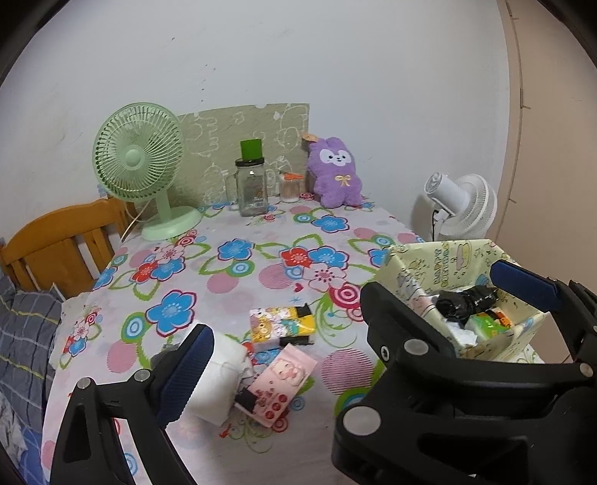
depth to the surface at (354, 325) (millimeters) = 278
viewer distance to the surface at (310, 127) (millimeters) = 642
range the surface at (295, 170) to the surface at (327, 343) (millimeters) = 557
the surface at (141, 196) camera distance (millimeters) = 420
the surface at (295, 170) z-depth (millimeters) = 696
nearer of the surface at (153, 226) and the surface at (271, 119) = surface at (153, 226)
d(the surface at (310, 127), the surface at (153, 226)) (millimeters) = 517
